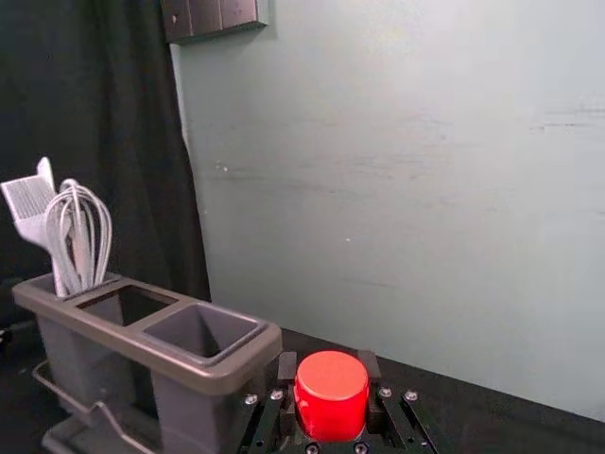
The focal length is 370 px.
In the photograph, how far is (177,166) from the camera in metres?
0.897

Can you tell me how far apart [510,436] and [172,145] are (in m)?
0.827

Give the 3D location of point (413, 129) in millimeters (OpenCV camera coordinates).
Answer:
(195, -172, 647)

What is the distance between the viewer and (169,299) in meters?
0.273

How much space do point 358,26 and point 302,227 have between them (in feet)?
1.332

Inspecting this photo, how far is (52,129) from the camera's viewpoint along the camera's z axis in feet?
2.319

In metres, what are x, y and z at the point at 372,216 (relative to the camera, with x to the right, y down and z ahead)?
(0.140, -0.023, 0.732)

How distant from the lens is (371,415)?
0.127 metres

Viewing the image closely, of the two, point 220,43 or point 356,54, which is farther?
point 220,43

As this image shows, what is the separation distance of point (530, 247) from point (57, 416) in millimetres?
689

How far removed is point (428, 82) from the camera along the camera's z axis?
0.615 meters

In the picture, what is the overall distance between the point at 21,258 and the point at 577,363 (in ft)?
3.335

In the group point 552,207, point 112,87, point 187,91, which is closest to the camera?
point 552,207

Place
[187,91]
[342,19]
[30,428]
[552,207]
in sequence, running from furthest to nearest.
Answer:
[187,91], [342,19], [552,207], [30,428]

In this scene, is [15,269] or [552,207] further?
[15,269]

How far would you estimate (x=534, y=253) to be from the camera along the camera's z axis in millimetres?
605

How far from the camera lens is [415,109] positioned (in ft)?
2.090

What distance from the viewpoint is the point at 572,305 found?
597 mm

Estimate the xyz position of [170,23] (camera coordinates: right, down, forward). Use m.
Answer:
(-0.283, -0.442, 0.797)

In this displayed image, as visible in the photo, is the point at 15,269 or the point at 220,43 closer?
the point at 15,269

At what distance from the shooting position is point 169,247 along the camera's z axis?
37.07 inches

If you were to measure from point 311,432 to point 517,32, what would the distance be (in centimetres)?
62.5
